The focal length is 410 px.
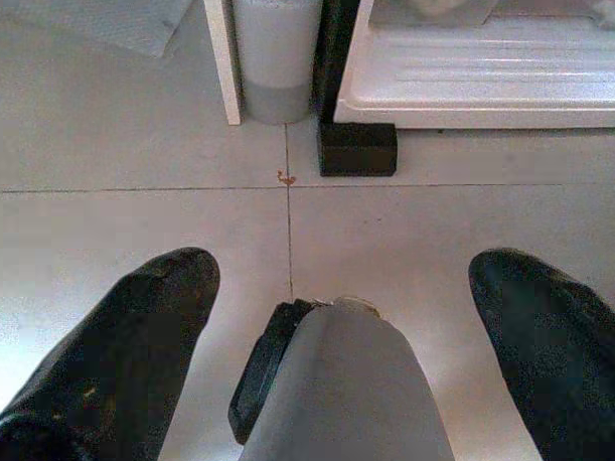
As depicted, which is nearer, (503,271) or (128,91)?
(503,271)

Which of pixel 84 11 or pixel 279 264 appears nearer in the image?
pixel 279 264

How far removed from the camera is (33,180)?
0.56 meters

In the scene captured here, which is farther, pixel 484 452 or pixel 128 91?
pixel 128 91

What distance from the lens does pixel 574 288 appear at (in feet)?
0.24

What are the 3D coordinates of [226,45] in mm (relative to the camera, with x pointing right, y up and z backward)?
(-90, 207, -456)

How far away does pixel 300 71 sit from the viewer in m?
0.49

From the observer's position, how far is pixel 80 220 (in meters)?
0.55

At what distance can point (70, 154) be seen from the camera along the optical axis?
1.884 feet

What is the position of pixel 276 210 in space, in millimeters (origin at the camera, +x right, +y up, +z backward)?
(-42, 27, -565)

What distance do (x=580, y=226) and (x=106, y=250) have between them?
66.2 cm

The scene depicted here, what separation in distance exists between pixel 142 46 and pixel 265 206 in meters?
0.32

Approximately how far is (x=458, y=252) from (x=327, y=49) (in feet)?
1.04

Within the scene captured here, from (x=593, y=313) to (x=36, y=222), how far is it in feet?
2.06

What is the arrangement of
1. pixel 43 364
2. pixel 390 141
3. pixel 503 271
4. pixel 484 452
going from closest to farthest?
pixel 43 364
pixel 503 271
pixel 484 452
pixel 390 141

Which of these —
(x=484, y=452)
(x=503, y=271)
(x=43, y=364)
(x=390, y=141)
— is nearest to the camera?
(x=43, y=364)

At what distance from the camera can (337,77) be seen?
1.557 feet

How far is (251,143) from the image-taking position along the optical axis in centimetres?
59.3

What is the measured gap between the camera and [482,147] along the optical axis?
2.004 feet

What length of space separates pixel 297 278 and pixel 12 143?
443 mm

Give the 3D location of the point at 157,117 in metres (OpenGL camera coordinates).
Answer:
(-0.218, 0.166, -0.598)

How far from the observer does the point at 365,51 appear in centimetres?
54.0

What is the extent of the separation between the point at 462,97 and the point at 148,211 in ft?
1.46
